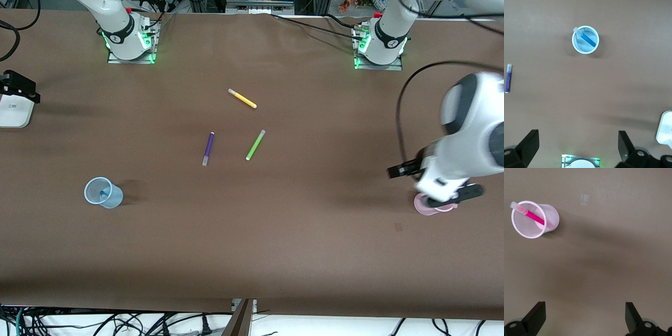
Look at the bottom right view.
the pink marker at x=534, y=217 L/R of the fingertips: left
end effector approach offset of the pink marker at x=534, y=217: 19 centimetres
